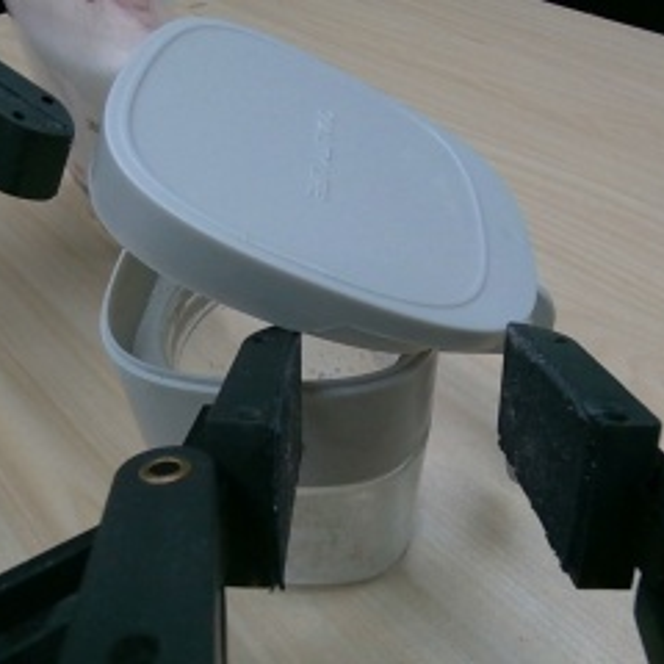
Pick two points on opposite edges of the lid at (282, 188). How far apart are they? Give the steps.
Actual span ≈ 8.9 cm
Edge pixels: (109, 101), (529, 312)
Span in pixels = √((529 - 109)² + (312 - 101)²) = 470 px
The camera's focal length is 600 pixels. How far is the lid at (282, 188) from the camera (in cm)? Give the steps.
Distance = focal length × actual span / span in pixels = 600 × 8.9 / 470 = 11.4 cm
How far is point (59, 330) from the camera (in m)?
0.26
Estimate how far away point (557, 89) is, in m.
0.41
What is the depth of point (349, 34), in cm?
48.0
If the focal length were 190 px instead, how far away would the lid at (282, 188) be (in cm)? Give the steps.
Distance = focal length × actual span / span in pixels = 190 × 8.9 / 470 = 3.6 cm
